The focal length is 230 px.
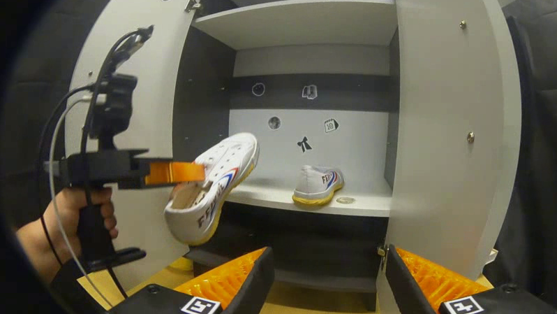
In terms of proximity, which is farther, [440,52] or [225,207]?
[225,207]

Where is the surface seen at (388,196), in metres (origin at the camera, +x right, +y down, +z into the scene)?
(0.221, 0.092, 0.409)

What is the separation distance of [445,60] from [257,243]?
0.586 metres

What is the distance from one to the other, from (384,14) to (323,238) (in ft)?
2.165

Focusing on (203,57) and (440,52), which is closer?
(440,52)

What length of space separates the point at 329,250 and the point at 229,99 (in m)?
0.580

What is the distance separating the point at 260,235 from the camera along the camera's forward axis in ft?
1.985

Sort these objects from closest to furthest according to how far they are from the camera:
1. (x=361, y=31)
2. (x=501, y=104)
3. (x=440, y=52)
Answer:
(x=501, y=104) < (x=440, y=52) < (x=361, y=31)

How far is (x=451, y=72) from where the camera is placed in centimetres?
12.8

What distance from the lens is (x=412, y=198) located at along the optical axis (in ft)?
0.742

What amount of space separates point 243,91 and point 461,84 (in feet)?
2.097

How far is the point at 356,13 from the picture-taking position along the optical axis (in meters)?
0.378

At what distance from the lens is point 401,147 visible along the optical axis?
0.294 m

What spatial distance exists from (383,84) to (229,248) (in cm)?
65.2

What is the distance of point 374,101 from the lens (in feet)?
1.856

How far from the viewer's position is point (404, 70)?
278mm

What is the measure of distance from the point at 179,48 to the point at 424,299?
1.947ft

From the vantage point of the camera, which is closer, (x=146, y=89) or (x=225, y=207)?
(x=146, y=89)

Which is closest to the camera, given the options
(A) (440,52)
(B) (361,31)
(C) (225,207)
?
(A) (440,52)

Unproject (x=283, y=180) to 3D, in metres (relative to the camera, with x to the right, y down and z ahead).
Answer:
(0.013, 0.069, 0.575)

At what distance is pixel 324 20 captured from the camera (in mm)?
436

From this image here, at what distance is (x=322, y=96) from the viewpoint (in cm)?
61.2

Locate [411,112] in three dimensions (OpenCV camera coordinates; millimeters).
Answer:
(170, -68, 249)
